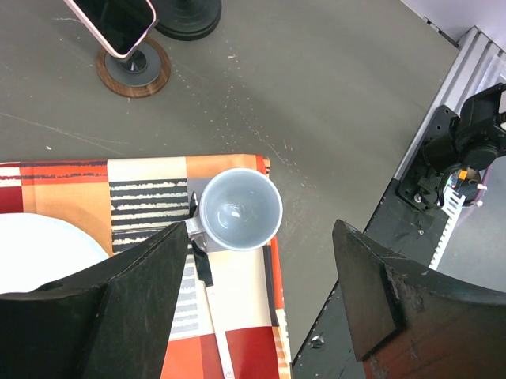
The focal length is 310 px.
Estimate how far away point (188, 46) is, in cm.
44.4
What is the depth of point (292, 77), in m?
0.478
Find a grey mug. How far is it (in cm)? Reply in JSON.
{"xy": [240, 210], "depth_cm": 38.3}
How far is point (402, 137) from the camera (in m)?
0.508
